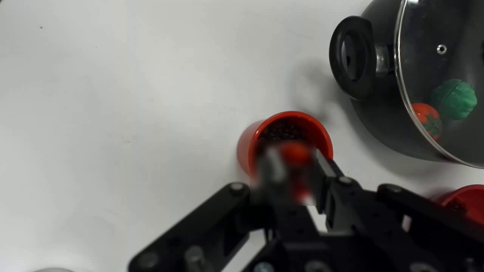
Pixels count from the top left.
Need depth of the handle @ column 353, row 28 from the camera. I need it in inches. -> approx. 10.2 in
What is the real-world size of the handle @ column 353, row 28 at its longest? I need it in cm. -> approx. 7.6 cm
